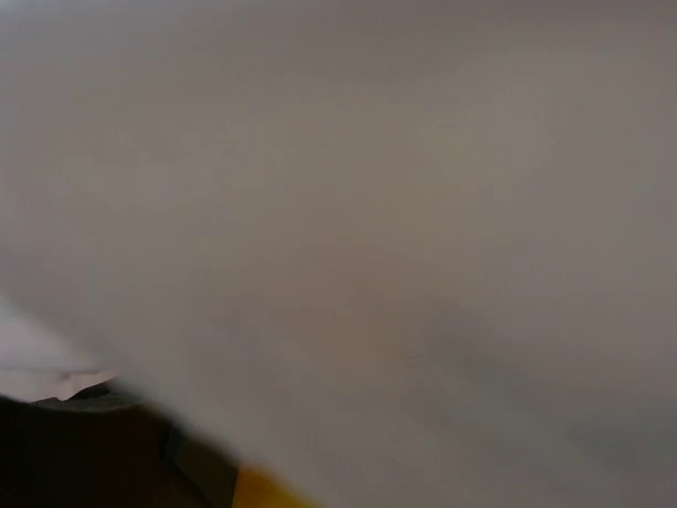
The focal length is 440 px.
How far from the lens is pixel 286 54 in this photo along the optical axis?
0.635ft

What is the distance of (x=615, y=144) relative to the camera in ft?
0.578

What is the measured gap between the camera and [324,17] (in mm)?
190

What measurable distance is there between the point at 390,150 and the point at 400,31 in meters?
0.053

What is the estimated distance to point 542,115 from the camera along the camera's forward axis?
17.9 centimetres

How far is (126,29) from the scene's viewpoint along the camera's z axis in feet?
0.649

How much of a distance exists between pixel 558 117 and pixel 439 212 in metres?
0.063

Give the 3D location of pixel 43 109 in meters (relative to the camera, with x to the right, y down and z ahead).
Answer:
(-0.135, -0.066, 0.194)

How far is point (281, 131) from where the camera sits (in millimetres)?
202

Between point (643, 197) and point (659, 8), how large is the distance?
8.0 centimetres

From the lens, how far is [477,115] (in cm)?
18.1

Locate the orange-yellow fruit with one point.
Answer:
[264, 500]

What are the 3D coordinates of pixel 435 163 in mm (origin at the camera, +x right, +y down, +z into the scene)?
(40, -37, 181)

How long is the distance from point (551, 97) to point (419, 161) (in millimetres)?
60

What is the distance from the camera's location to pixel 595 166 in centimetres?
17.6
